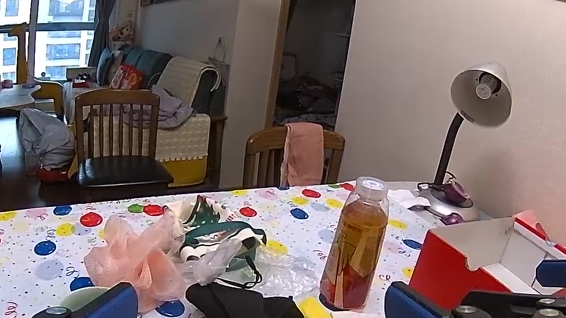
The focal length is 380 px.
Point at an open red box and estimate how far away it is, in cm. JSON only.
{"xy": [485, 256], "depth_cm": 62.7}
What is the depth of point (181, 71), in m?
2.299
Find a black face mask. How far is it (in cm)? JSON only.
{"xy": [253, 316], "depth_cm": 37.6}
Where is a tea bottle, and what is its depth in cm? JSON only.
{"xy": [356, 245], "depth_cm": 46.2}
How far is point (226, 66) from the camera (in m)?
2.205
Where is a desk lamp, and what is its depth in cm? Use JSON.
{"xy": [483, 97], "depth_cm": 67.7}
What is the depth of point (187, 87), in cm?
216.9
